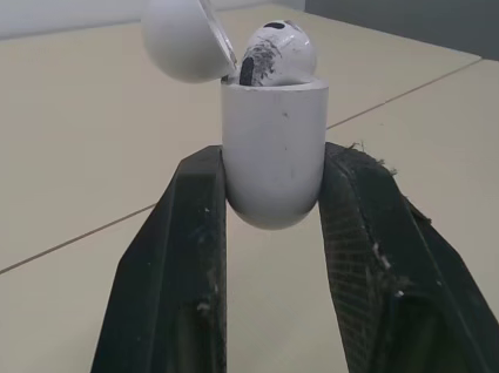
Camera distance of the white earbud (m)?
Its depth is about 0.082 m.
Width across the white earbud, please. In m, please.
0.013 m wide.
